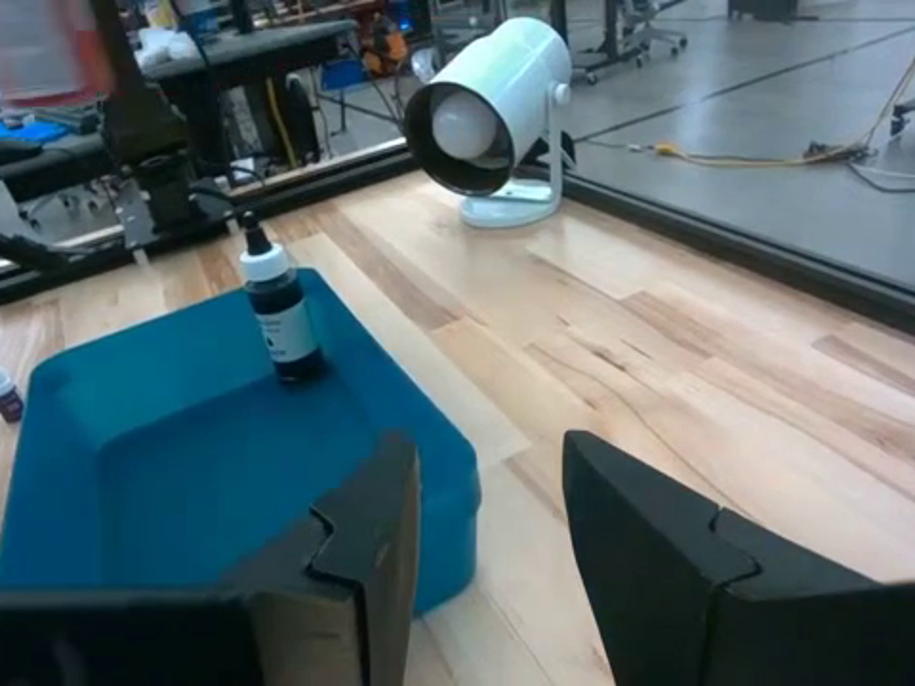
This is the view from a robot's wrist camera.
the dark bottle @ (275, 313) L/R of the gripper ... Left.
fingertip advance needed to reach the dark bottle @ (275, 313) ... 283 millimeters.
